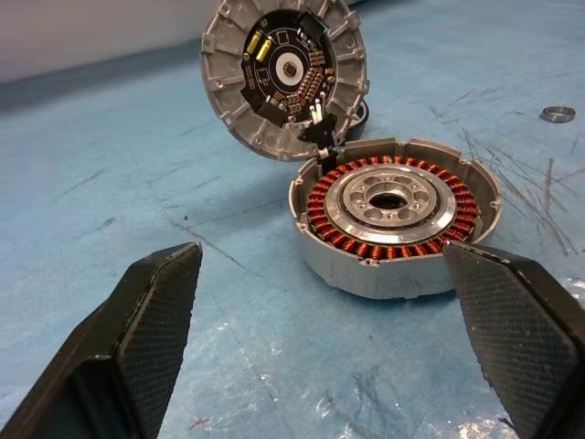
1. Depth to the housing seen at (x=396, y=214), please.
16.3 cm
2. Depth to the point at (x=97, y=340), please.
6.2 cm
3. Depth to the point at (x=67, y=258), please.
20.8 cm
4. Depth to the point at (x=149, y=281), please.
7.6 cm
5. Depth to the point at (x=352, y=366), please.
14.1 cm
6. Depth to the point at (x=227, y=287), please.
17.9 cm
